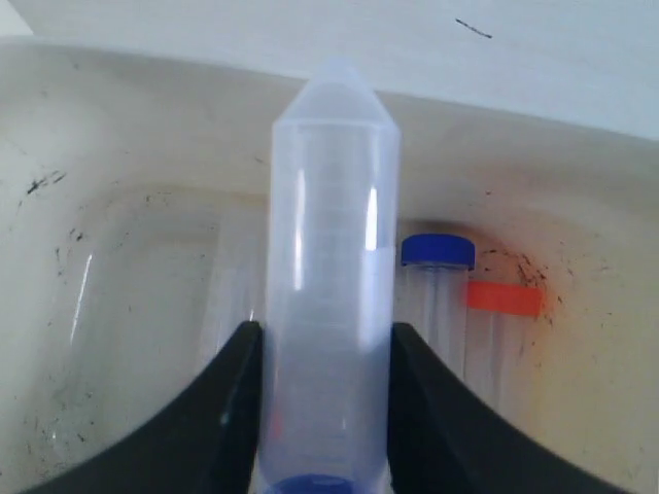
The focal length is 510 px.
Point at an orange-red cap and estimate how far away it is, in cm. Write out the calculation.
Pixel: (495, 297)
Edge pixels: (502, 312), (506, 284)
Size in the image = √((506 − 502)² + (312 − 284)²) = 28 px
Physical size ≈ 1.3 cm
Distance = focal length × physical size / size in the image = 510 × 1.3 / 28 = 23.7 cm
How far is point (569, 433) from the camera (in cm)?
21.3
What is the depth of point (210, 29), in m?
0.269
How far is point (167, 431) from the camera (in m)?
0.070
